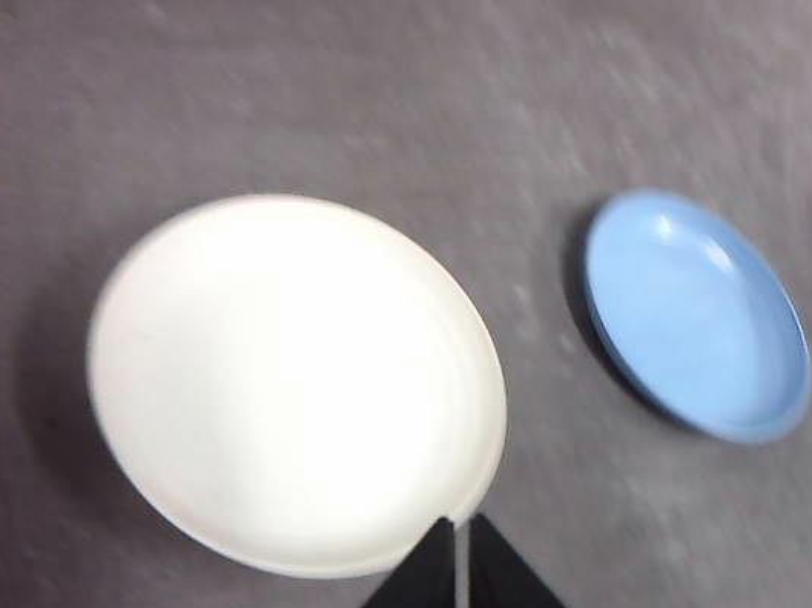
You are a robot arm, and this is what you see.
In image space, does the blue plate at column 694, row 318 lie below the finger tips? No.
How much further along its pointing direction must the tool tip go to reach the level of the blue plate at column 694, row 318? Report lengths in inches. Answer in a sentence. The forward offset of the blue plate at column 694, row 318 from the gripper's fingertips along the gripper's pointing direction is 15.8 in.
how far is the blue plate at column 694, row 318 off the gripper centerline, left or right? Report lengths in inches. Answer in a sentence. The lateral move that lines the hand up with the blue plate at column 694, row 318 is 6.8 in to the right.
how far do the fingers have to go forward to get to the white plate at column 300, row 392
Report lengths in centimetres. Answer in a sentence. Depth-wise, along the approach, the white plate at column 300, row 392 lies in front of the fingers by 22.8 cm.
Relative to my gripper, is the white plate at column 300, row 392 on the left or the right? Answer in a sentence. To reach the white plate at column 300, row 392, the hand has to go left.
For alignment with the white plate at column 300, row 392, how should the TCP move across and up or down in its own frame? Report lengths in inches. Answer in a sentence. The alignment correction needed for the white plate at column 300, row 392 in the gripper frame is 3.4 in to the left and 2.6 in down.
